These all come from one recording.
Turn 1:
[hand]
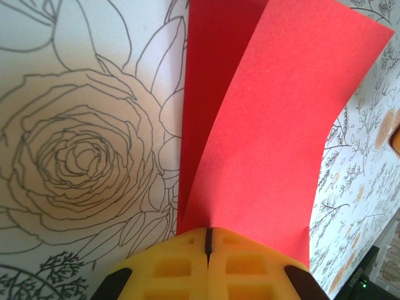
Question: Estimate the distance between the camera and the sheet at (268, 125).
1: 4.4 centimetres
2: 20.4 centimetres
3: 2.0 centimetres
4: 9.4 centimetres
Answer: 4: 9.4 centimetres

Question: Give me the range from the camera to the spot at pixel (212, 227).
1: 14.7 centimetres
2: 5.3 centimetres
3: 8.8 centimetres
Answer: 3: 8.8 centimetres

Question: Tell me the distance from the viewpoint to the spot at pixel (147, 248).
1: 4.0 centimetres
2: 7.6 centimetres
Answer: 2: 7.6 centimetres

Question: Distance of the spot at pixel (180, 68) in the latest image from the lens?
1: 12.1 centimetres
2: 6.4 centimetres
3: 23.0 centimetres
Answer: 2: 6.4 centimetres

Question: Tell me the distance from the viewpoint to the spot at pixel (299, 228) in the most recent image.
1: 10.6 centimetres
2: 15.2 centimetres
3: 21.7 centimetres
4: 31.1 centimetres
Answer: 2: 15.2 centimetres

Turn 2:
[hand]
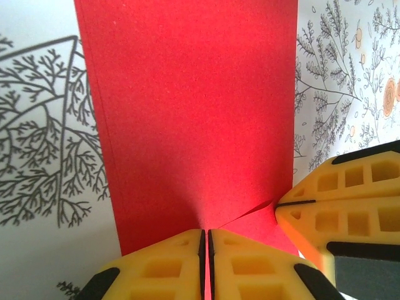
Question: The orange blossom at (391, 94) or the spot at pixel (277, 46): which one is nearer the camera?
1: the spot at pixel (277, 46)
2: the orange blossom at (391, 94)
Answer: 1: the spot at pixel (277, 46)

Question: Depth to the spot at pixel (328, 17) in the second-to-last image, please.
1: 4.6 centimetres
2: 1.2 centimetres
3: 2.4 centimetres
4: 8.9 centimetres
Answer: 4: 8.9 centimetres

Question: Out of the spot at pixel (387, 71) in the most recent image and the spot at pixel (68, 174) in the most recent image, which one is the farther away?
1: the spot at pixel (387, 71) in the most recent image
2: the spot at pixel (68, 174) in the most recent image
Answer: 1: the spot at pixel (387, 71) in the most recent image

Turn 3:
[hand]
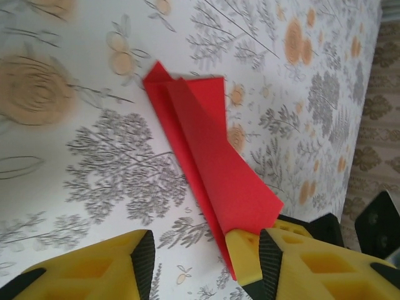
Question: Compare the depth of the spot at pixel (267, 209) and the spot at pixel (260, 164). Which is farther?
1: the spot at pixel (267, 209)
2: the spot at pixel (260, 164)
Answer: 2: the spot at pixel (260, 164)

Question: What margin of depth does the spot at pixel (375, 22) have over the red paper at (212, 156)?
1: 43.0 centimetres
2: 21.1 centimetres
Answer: 1: 43.0 centimetres

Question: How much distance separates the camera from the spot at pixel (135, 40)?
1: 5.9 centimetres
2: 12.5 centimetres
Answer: 2: 12.5 centimetres

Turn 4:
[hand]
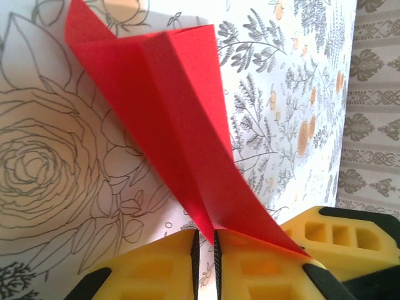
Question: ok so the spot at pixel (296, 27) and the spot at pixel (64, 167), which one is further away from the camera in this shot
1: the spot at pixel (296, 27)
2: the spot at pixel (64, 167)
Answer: 1: the spot at pixel (296, 27)

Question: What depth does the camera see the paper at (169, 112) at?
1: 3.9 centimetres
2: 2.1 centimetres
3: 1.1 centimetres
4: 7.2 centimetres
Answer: 4: 7.2 centimetres

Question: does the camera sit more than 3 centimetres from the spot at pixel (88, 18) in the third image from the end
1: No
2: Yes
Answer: 2: Yes

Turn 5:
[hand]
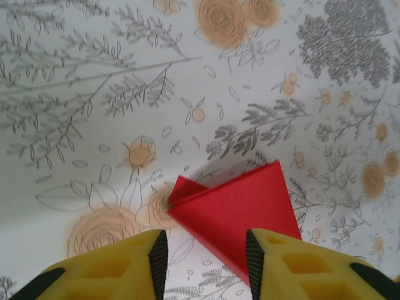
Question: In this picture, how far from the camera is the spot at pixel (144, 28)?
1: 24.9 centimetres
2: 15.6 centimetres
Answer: 2: 15.6 centimetres

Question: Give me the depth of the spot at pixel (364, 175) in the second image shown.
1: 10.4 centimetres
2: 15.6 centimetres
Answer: 1: 10.4 centimetres

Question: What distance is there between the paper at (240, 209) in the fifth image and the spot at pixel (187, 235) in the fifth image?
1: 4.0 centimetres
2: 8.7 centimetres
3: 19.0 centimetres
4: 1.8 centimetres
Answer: 1: 4.0 centimetres

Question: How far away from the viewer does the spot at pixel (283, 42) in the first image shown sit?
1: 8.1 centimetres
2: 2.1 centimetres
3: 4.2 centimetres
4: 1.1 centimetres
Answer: 1: 8.1 centimetres

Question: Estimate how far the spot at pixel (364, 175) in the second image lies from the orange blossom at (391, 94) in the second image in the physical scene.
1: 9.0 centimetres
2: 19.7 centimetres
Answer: 2: 19.7 centimetres

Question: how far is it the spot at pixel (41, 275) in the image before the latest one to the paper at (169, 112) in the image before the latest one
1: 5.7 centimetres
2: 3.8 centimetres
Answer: 1: 5.7 centimetres

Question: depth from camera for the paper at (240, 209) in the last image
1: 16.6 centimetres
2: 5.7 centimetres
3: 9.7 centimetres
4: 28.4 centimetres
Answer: 1: 16.6 centimetres

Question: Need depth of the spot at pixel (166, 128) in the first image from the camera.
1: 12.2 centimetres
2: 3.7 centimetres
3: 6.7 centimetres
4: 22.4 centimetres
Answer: 3: 6.7 centimetres

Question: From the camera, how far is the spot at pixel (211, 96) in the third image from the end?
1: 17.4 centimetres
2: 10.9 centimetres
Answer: 1: 17.4 centimetres

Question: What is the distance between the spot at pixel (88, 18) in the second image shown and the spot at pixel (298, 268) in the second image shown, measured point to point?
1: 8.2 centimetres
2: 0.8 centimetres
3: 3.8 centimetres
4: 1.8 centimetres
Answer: 1: 8.2 centimetres

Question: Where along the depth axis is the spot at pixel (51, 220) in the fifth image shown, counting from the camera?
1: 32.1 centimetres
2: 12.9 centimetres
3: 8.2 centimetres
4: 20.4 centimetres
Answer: 2: 12.9 centimetres

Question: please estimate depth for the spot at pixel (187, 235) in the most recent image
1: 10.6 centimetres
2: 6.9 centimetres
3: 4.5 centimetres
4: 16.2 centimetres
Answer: 4: 16.2 centimetres

